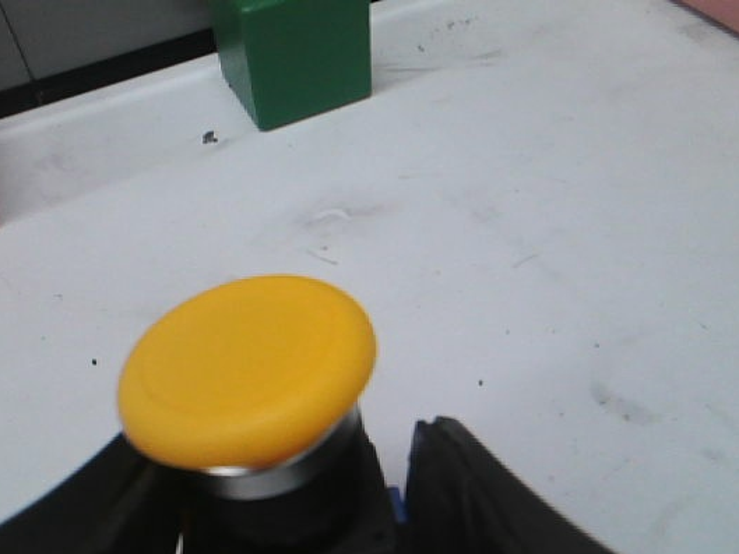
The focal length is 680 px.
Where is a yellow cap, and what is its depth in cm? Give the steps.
Position in the image: (242, 377)
Edges: (123, 371), (370, 371)
Span in pixels = 370 − 123 = 247 px
Actual span ≈ 3.6 cm
Depth = focal length × actual span / span in pixels = 680 × 3.6 / 247 = 9.9 cm
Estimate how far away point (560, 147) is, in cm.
24.9
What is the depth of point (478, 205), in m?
0.232
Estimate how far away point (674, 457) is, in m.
0.167
